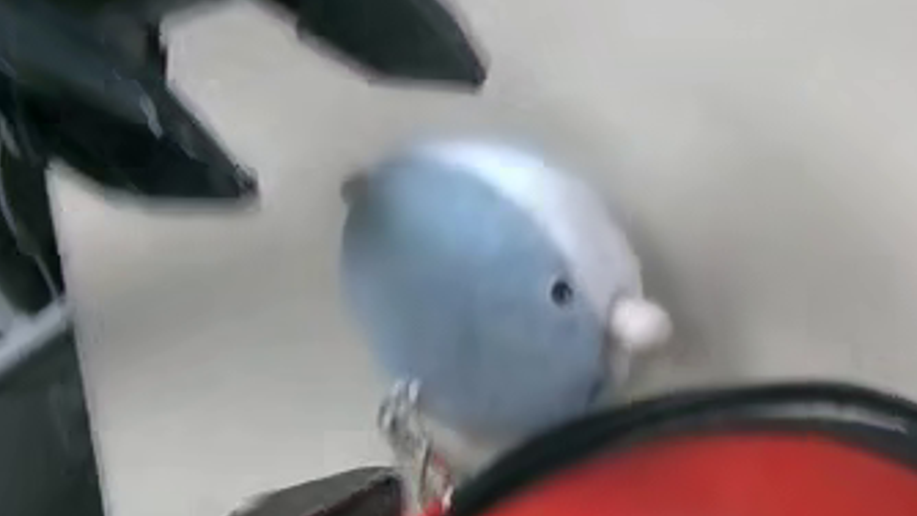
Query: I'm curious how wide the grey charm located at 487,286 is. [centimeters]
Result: 6.6 centimeters, roughly.
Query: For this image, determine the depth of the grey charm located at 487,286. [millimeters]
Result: Looks like 247 millimeters.
